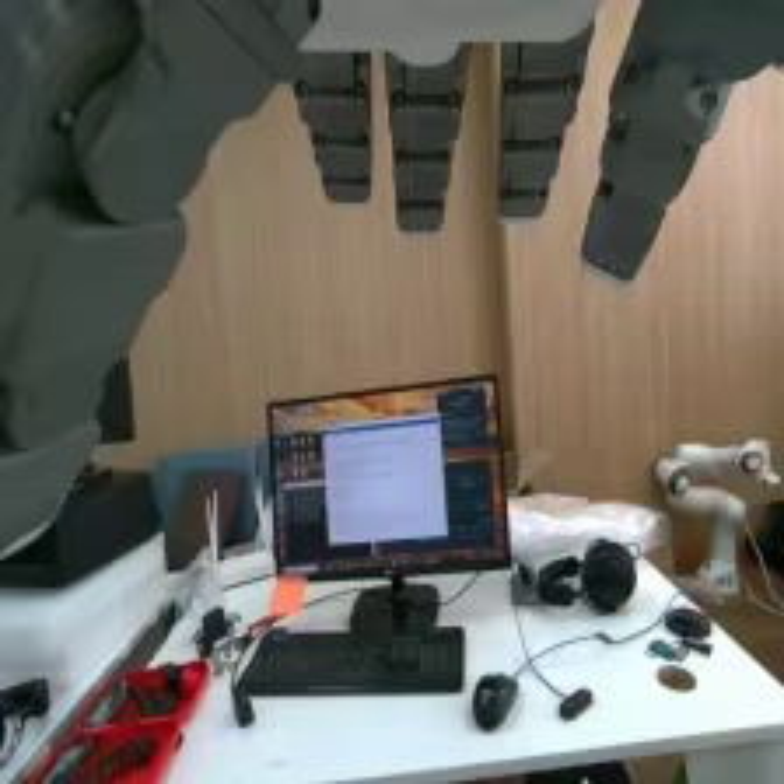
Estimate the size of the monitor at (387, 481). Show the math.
Real span ≈ 51.5 cm
Endpoints: (274, 490), (501, 474)
Span in the image = √((501 - 274)² + (490 - 474)²) = 228 px
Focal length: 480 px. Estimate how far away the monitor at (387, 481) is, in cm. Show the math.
Depth = focal length · real span / span in the image = 480 · 51.5 / 228 = 108.4 cm
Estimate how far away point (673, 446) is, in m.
2.528
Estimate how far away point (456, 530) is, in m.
1.041
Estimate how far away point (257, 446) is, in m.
2.533
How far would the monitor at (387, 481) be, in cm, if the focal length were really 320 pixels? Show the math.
Depth = focal length · real span / span in the image = 320 · 51.5 / 228 = 72.3 cm
